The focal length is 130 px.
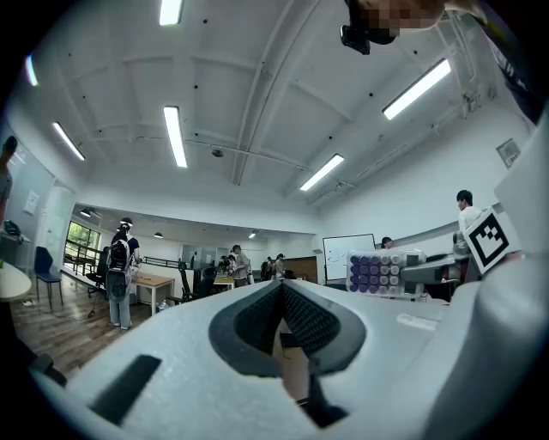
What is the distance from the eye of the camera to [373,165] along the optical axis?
233.5 cm

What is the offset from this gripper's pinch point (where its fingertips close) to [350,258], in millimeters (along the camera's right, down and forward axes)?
(142, 27, 127)

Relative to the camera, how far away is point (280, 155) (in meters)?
2.72

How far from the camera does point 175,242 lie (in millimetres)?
5688

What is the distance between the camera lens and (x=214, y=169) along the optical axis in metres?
3.16

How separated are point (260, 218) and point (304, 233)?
146.5 cm

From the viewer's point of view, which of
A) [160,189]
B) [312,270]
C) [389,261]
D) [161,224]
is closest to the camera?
[389,261]

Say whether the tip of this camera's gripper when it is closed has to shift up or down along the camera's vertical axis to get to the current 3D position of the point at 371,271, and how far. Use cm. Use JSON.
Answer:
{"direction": "down", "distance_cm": 4.7}

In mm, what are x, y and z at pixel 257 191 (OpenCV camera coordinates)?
(-559, -812, 3746)

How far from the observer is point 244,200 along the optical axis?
3.50 metres

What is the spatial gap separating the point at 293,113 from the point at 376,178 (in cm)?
238.6

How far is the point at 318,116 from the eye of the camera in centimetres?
182.0

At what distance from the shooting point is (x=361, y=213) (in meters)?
2.91

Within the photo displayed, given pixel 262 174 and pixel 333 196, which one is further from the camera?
pixel 333 196

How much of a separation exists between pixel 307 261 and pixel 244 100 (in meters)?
4.95

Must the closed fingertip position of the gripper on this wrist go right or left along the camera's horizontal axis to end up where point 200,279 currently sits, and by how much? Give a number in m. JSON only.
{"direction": "left", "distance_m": 1.751}

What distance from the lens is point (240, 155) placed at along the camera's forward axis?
2.68 meters

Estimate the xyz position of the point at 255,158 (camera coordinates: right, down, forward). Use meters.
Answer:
(-0.471, -1.317, 2.664)

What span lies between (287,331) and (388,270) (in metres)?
0.82

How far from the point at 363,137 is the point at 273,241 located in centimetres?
595.6

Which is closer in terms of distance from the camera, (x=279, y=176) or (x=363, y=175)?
(x=363, y=175)

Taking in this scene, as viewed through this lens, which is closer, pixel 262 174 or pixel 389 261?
pixel 389 261

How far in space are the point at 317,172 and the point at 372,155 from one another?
4.740 ft

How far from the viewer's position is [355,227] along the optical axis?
302.9 cm

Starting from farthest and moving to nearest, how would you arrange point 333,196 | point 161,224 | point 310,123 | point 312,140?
point 161,224 → point 333,196 → point 312,140 → point 310,123

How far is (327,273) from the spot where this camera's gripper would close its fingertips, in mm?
2745

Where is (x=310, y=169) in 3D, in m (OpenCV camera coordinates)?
(0.691, -1.014, 2.540)
